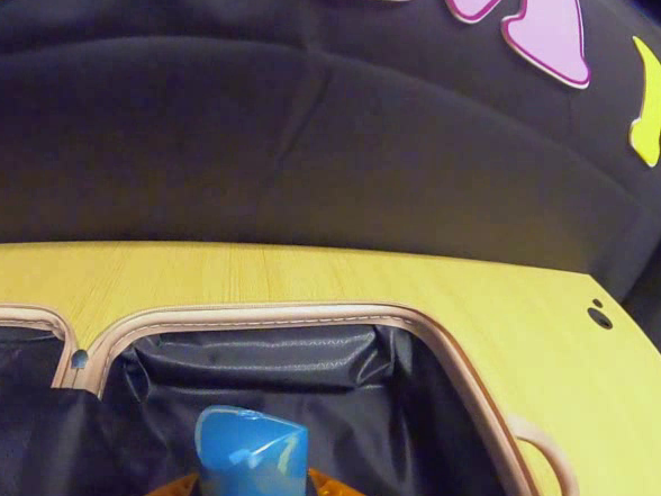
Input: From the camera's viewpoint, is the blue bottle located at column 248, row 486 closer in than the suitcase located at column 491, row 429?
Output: yep
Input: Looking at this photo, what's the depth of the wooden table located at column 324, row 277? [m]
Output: 0.394 m
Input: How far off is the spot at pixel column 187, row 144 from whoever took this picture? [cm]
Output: 29.2 cm
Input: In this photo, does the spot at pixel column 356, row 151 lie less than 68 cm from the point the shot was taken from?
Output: yep
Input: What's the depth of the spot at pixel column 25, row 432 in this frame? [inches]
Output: 4.4 in
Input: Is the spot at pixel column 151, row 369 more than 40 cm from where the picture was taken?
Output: nope
